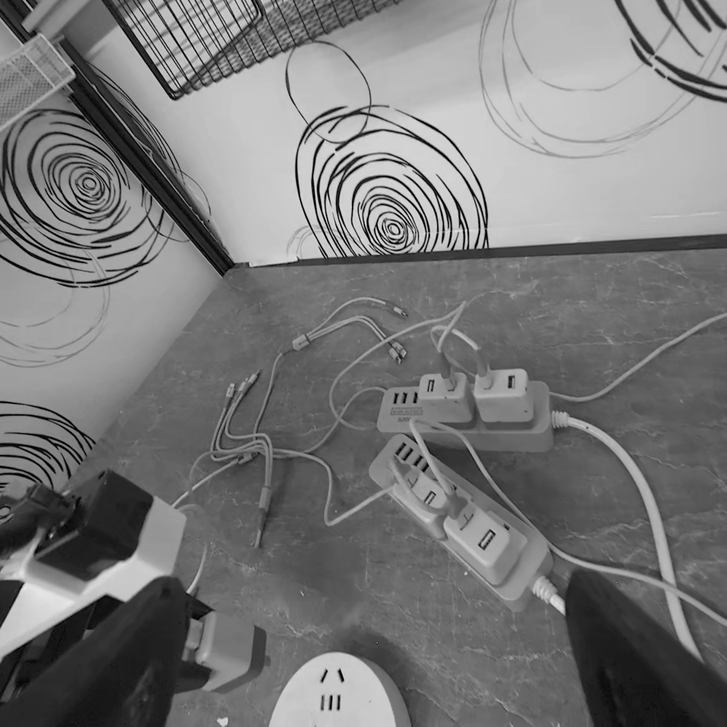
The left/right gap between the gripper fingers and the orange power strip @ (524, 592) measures ten centimetres right.
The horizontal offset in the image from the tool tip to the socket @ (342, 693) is two centimetres left.
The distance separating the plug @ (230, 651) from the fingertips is twenty-one centimetres.
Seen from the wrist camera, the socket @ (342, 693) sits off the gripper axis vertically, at twenty-three centimetres down.
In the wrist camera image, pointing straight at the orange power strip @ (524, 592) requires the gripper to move down.
